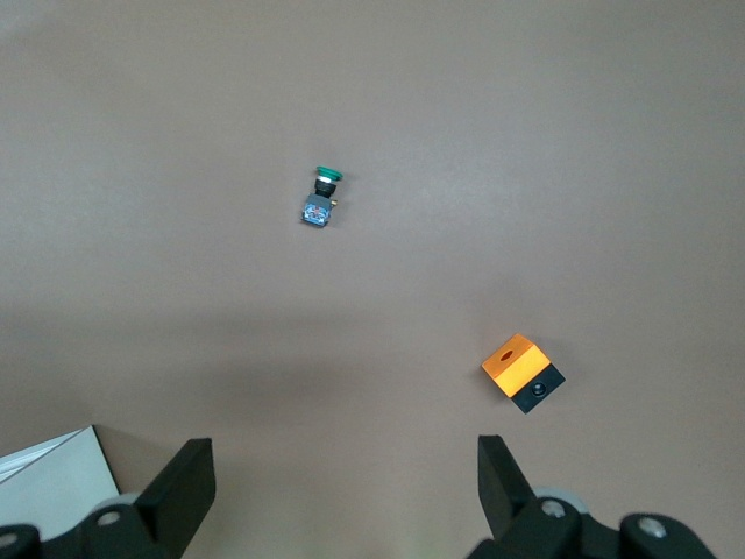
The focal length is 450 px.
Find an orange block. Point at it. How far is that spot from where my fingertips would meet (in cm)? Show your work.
Where the fingertips would meet: at (345, 445), depth ≈ 16.4 cm
Orange block: at (518, 361), depth ≈ 58.8 cm
Forward = object depth - fingertip depth = 58.8 - 16.4 = 42.4 cm
Right of the fingertips ≈ 19.8 cm
Down from the fingertips ≈ 4.5 cm
Straight-line distance = √(forward² + right² + down²) = √(42.4² + 19.8² + 4.5²) = 47.0 cm
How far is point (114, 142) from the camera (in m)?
0.638
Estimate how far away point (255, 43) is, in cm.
62.4
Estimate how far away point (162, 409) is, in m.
0.675
